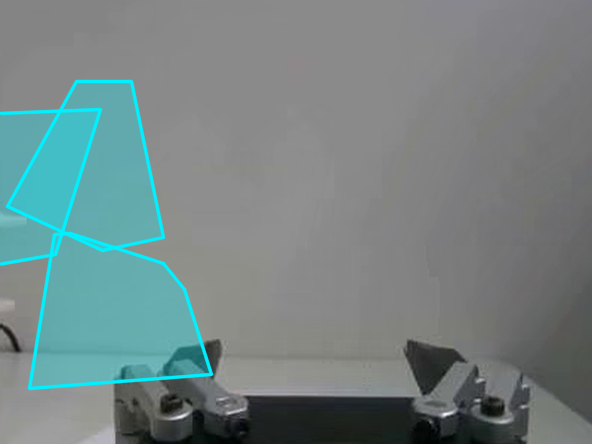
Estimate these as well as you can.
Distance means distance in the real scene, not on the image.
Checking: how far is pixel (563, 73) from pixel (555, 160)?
4.3 inches.
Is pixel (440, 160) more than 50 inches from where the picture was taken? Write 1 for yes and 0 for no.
0
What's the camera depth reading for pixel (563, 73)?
24.5 inches.
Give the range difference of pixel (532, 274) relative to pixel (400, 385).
3.6 inches.
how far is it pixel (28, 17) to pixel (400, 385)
25.4 inches.
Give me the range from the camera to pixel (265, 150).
24.7 inches.
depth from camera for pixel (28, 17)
24.3 inches.
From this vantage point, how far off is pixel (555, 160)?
24.7 inches.
